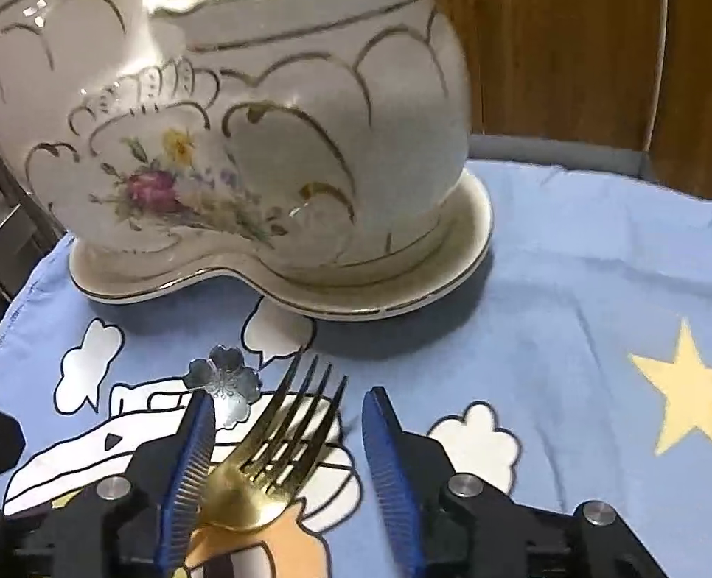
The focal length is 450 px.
Query: What is the Euclidean distance between point (x=346, y=459) and point (x=652, y=350), in cm?
Result: roughly 11 centimeters
Query: What's the distance to point (x=346, y=459) from the camera position, in cm?
Result: roughly 13 centimeters
Query: What is the direct line distance between point (x=400, y=219) and point (x=262, y=69), in cm?
Result: roughly 6 centimeters
Query: How far from the camera would you say point (x=400, y=219) is, in cm?
Result: roughly 13 centimeters
